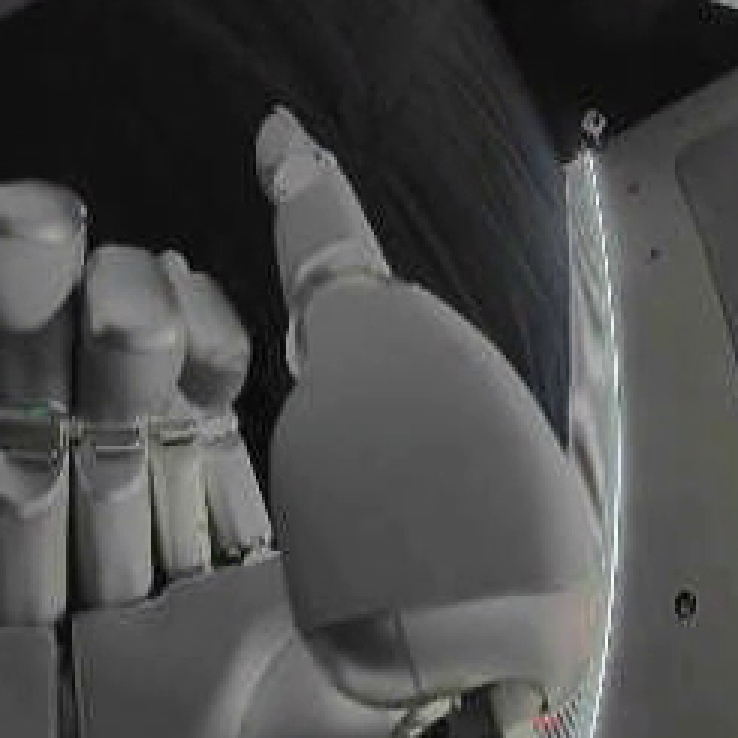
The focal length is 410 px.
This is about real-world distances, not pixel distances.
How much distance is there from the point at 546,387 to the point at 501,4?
210.6cm

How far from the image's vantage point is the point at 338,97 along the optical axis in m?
0.902

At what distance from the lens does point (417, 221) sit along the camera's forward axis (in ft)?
3.455

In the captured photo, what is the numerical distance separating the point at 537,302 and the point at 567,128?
1601 mm

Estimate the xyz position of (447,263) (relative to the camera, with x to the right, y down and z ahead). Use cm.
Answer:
(22.5, -23.3, 113.3)

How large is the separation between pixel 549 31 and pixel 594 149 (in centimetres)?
73.9

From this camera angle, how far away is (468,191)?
1.357 m

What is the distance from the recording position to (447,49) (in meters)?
1.531

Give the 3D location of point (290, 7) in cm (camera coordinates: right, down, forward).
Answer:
(-16.1, -71.2, 82.7)

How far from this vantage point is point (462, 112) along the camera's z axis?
4.877ft

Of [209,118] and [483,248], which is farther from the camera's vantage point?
[483,248]

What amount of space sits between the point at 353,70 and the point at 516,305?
2.942 ft

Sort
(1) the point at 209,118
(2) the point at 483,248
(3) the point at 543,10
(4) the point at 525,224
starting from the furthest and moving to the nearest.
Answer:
(3) the point at 543,10, (4) the point at 525,224, (2) the point at 483,248, (1) the point at 209,118

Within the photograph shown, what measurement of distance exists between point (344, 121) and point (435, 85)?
0.646 m

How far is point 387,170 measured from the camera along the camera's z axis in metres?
0.994

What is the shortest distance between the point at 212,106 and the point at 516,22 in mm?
2623

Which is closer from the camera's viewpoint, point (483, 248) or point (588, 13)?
point (483, 248)

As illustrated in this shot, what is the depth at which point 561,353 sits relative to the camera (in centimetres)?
186.0

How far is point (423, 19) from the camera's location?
4.667 ft

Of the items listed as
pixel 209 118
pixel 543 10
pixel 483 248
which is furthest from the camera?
pixel 543 10

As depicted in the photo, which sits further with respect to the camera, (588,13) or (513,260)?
(588,13)

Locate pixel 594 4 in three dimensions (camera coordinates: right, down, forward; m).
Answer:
(1.624, -1.851, 2.113)

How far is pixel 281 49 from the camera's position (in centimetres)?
77.9
